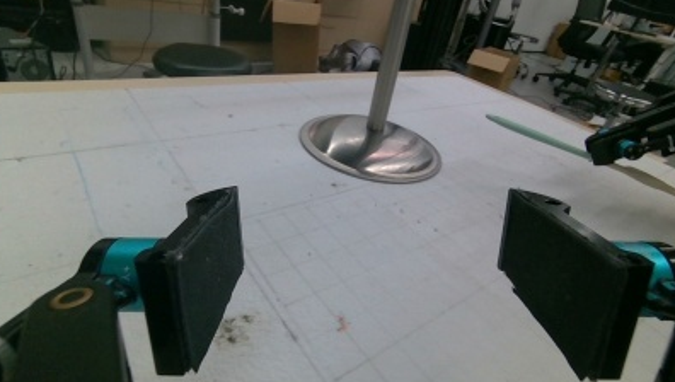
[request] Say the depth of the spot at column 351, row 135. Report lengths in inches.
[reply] Estimated at 15.0in.
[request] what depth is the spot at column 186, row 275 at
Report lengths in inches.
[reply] About 2.7in from the camera.
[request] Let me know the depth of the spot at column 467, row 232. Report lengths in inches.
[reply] Roughly 11.4in.
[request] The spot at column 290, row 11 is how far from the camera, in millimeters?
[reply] 2077mm, roughly.
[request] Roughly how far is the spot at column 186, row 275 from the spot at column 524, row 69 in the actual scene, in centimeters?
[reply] My estimate is 417.4cm.
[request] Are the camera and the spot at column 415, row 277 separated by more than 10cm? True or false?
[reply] true
